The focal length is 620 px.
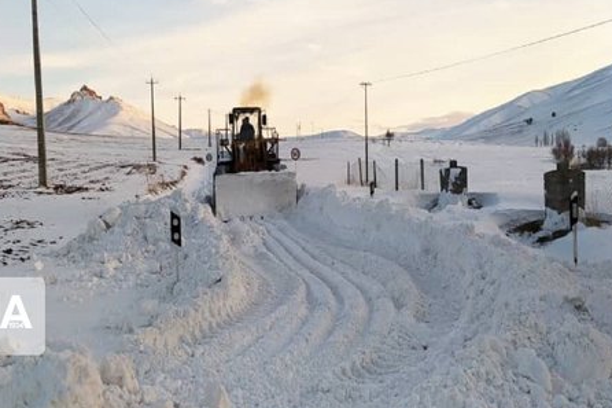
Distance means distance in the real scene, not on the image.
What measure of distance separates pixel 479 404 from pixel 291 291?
452 centimetres

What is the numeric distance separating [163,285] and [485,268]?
15.7ft

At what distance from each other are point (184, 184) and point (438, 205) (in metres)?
13.7

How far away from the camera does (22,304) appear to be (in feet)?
28.9

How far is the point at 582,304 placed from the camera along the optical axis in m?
6.86

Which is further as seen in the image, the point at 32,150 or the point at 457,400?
the point at 32,150

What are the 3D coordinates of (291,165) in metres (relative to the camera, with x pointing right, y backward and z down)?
(-1.07, -45.13, -2.82)

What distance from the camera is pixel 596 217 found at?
45.5 ft

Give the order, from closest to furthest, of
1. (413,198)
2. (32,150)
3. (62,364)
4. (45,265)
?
(62,364)
(45,265)
(413,198)
(32,150)

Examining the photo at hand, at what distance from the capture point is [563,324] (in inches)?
245

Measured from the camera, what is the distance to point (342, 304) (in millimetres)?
8487

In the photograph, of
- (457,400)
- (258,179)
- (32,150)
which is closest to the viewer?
(457,400)

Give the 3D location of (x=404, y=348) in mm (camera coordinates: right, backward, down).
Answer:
(1090, -6997, 1603)

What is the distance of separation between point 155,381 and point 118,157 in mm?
52615

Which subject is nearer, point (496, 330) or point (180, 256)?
point (496, 330)

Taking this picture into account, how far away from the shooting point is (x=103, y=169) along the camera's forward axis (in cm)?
3925

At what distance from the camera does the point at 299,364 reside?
6.49 meters

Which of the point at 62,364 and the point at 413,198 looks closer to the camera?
the point at 62,364

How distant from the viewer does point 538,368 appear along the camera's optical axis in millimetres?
5469

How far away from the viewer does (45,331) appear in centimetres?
752

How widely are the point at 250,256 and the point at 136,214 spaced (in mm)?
3008

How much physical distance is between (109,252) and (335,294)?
4.79 m

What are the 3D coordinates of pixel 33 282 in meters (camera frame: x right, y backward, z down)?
(-4.36, -9.78, 1.25)
